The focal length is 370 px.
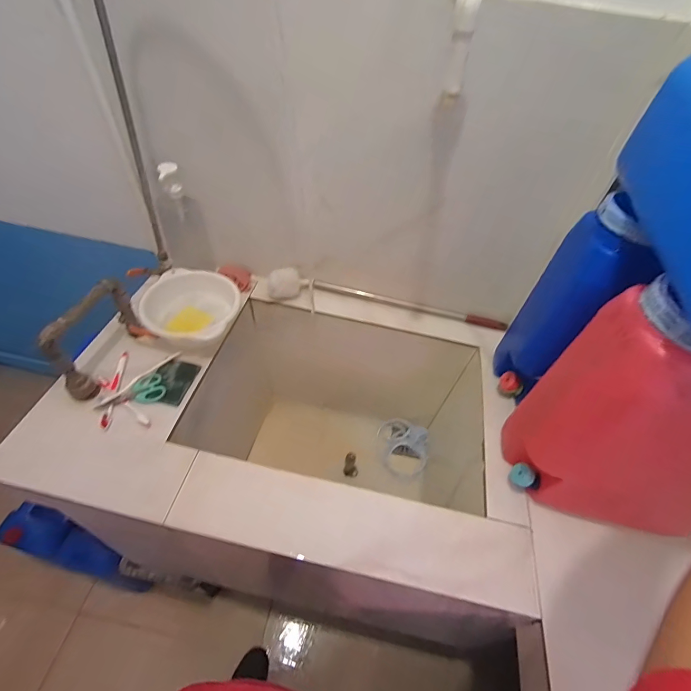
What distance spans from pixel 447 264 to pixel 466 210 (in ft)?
0.416

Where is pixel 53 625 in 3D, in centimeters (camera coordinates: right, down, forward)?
(-91.5, 87.9, 116.8)

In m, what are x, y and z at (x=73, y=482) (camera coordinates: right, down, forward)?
(-0.447, 0.225, 0.611)

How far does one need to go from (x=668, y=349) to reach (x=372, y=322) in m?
0.642

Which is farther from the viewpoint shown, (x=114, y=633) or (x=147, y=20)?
(x=114, y=633)

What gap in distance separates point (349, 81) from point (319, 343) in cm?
60.0

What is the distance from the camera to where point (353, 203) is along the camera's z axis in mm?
830

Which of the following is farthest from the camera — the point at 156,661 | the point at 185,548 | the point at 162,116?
the point at 156,661

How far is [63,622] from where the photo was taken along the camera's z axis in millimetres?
1177

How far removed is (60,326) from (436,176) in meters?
0.732

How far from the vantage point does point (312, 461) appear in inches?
44.73

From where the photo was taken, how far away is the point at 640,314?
42.1 centimetres

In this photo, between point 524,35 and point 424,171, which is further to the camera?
point 424,171

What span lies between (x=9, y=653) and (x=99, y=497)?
1.059 meters

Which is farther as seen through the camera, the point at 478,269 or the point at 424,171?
the point at 478,269

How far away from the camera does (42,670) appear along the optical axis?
112.2cm

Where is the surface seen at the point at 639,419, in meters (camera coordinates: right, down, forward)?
(0.351, 0.088, 0.445)

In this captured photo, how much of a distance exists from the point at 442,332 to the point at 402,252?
24.9 cm

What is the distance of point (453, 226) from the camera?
806 millimetres

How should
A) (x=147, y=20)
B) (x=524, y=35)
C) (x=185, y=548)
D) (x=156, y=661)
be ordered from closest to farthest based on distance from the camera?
1. (x=524, y=35)
2. (x=147, y=20)
3. (x=185, y=548)
4. (x=156, y=661)

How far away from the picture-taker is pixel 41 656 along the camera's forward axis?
3.716 ft

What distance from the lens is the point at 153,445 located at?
67.2cm

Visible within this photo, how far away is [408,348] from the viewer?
3.346ft
